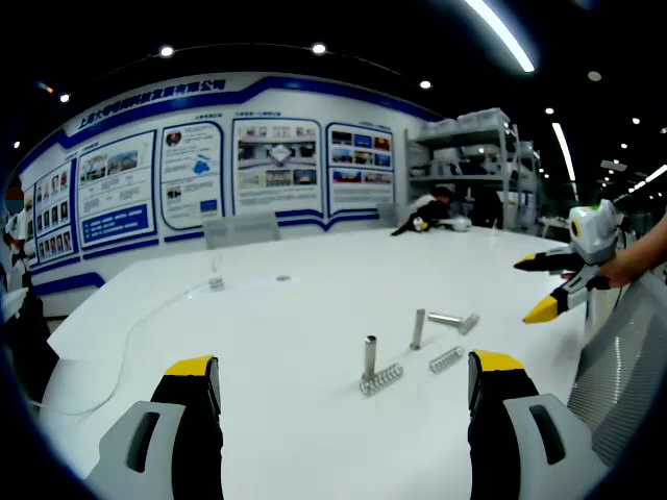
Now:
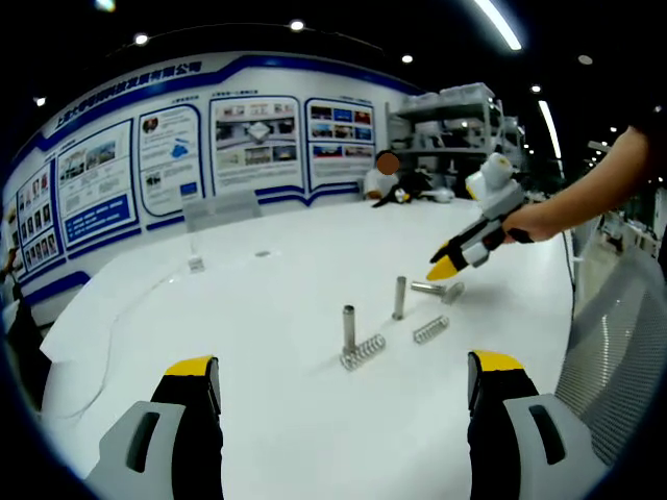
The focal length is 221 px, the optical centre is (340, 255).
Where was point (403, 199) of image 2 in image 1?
[421, 228]
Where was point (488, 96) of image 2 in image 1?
[504, 121]
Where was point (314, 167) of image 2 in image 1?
[333, 192]
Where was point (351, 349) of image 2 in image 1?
[370, 376]
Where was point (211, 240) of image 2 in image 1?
[230, 259]
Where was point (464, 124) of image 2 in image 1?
[481, 150]
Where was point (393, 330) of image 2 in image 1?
[410, 360]
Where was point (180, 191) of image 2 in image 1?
[200, 207]
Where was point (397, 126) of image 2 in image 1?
[416, 153]
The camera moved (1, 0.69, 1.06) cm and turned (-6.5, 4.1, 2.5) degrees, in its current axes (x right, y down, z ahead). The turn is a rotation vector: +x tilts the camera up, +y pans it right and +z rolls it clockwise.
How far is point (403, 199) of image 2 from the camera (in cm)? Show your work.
Match in image 1: (421, 228)
Lens distortion: small
Corrected for the turn = (421, 228) rotated by (6.5, -4.1, -2.5) degrees = (403, 200)
Disparity in y = 200 - 199 = 1 px, too small to triangulate
Depth ≈ 119.1 cm
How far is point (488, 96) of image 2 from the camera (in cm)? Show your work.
Match in image 1: (504, 121)
Lens distortion: too large to triangulate
Depth ≈ 150.8 cm
